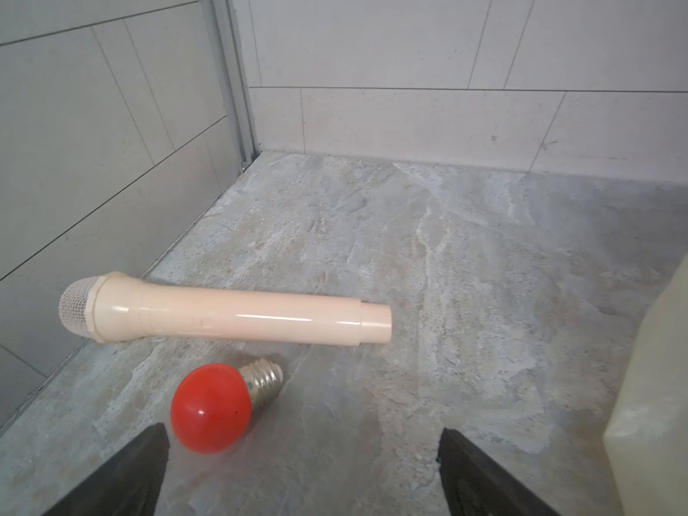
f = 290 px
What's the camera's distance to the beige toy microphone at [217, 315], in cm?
18.1
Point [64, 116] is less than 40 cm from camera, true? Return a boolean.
True
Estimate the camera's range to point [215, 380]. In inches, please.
5.5
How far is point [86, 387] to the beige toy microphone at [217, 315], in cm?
10.2
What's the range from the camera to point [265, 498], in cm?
14.0
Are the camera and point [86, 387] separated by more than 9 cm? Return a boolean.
True
